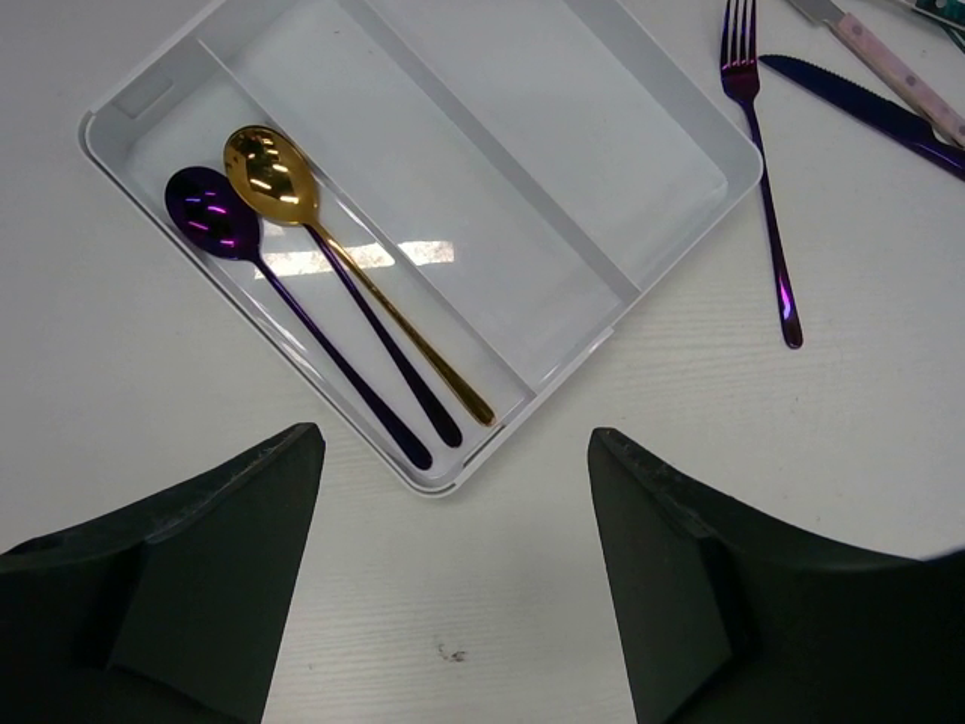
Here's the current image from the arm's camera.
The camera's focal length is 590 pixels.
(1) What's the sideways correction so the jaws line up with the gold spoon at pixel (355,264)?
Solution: left by 65 millimeters
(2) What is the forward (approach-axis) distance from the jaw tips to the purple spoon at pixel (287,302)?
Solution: 159 millimeters
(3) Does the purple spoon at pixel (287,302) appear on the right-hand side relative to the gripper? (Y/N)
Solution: N
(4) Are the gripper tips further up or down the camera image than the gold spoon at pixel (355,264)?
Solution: down
